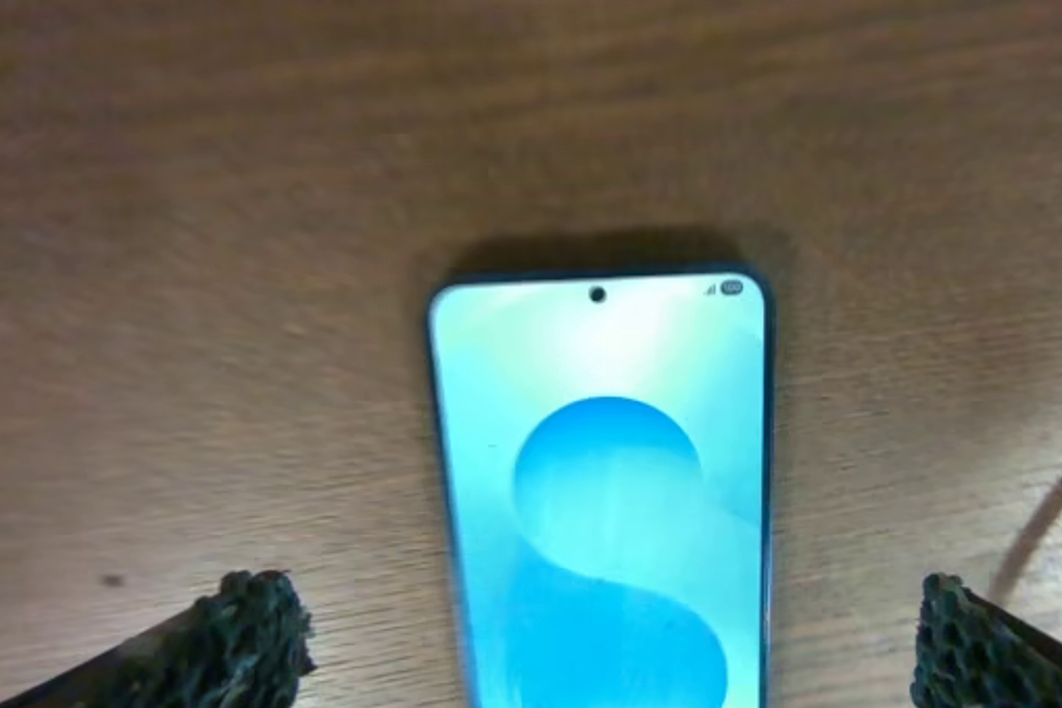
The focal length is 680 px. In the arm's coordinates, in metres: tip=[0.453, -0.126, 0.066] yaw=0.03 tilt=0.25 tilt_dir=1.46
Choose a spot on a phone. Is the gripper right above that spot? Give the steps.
Phone: at (601, 372)
Where the gripper would land: (609, 464)
Offset right in the image ≈ -0.002 m
Offset up in the image ≈ 0.022 m
Image right, in the arm's axes = (cos(yaw), sin(yaw)) = (cos(0.03), sin(0.03)) = (1.000, 0.030)
Image up, in the arm's axes = (-sin(yaw), cos(yaw)) = (-0.030, 1.000)
Move = offset right · image right + offset up · image up = -0.002 · (1.000, 0.030) + 0.022 · (-0.030, 1.000) = (-0.003, 0.022) m
Goal = tip + move = (0.453, -0.126) + (-0.003, 0.022) = (0.450, -0.104) m
Distance to move = √((-0.003)² + 0.022²) = 0.022 m
Lined up (within 0.02 m)? 0.022 ≥ 0.02, so no
